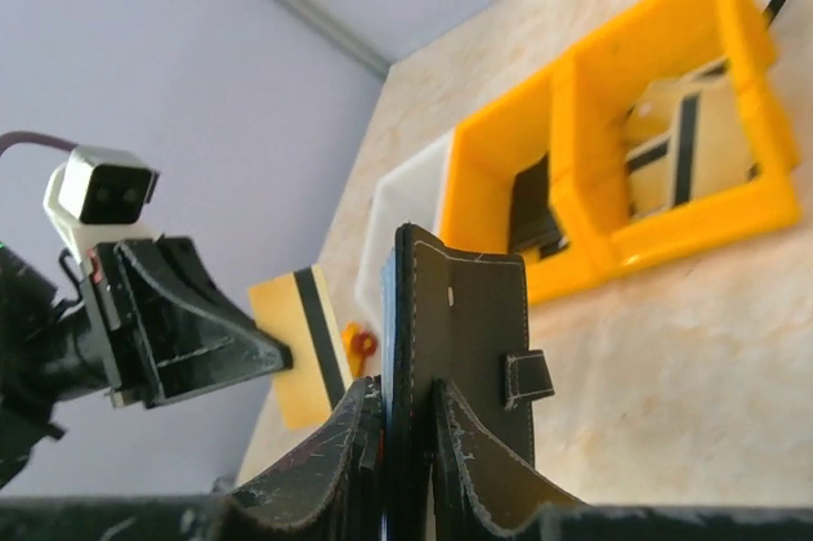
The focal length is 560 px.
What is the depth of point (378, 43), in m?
0.922
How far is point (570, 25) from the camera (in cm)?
57.4
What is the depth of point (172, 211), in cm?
78.1
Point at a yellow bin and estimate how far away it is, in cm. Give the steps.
Pixel: (557, 116)
Opposite edges: (445, 197), (774, 94)
Apparent size = √((774 − 445)² + (197 − 94)²) = 345 px
Real size ≈ 24.6 cm
Distance from the camera = focal length × real size ÷ apparent size = 560 × 24.6 ÷ 345 = 39.9 cm
